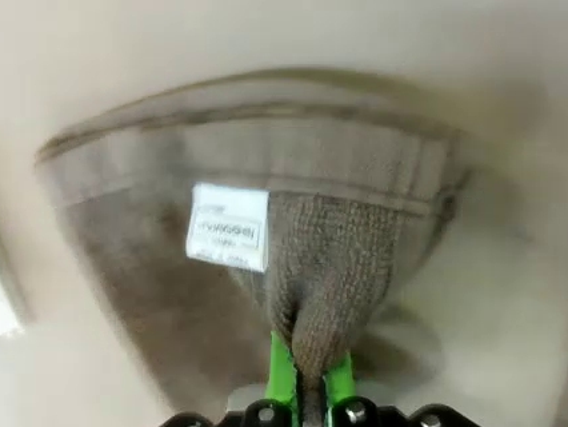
1. Tell me the distance from the viewpoint to the surface at column 396, row 107. Give it in cm. Roughly is fine.
14
2. Please tell me the depth of the surface at column 70, row 206 as seen from the camera. Give it in cm. Roughly is fine.
19
3. the depth at the surface at column 268, row 239? Give it in cm. Roughly is fine.
13
4. Distance, the surface at column 396, row 107 to the surface at column 483, row 114? Give it in cm. Roughly is fine.
3
5. what's the real distance the surface at column 175, row 330 to the surface at column 70, row 206
Give it in cm. Roughly is fine.
7
6. i need the depth for the surface at column 483, row 114
Give it in cm. Roughly is fine.
14
